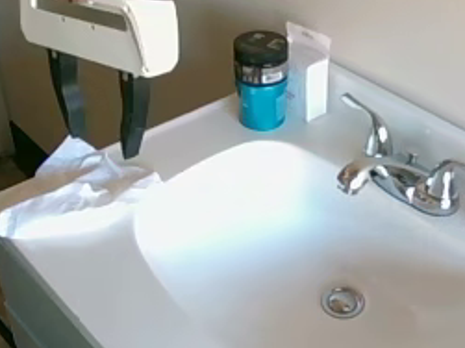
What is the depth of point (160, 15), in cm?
64.8
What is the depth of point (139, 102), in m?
0.706
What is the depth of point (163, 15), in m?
0.652
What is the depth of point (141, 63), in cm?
65.4
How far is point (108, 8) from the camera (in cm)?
66.0
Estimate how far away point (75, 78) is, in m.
0.756
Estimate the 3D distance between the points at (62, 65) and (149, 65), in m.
0.144
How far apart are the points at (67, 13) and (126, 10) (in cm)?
10.3
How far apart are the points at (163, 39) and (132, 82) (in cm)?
5.8
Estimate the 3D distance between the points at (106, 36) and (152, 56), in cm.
5.9
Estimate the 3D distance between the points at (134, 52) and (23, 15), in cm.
16.9
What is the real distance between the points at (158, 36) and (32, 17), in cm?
17.3
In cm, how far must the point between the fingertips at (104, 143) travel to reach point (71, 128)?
4.2
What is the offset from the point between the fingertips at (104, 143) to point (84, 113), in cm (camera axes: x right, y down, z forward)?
-2.7, -3.1, 1.9
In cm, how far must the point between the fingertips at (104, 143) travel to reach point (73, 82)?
7.1
